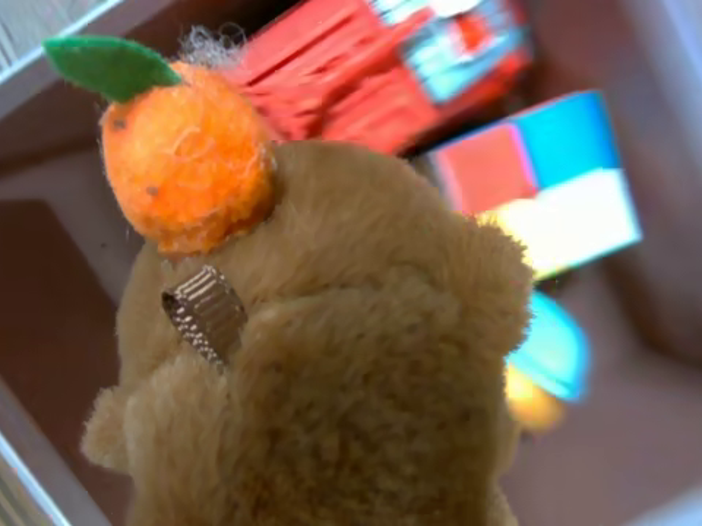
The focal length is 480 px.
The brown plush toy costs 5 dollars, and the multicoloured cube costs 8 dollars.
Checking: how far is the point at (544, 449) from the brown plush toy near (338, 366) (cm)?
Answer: 16 cm
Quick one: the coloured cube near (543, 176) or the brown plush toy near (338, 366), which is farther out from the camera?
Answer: the coloured cube
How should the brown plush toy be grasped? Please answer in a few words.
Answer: Gently, around its soft body.
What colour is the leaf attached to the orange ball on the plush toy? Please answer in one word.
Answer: Green
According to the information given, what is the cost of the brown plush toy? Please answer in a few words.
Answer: 5 dollars
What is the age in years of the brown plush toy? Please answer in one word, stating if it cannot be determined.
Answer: Unknown
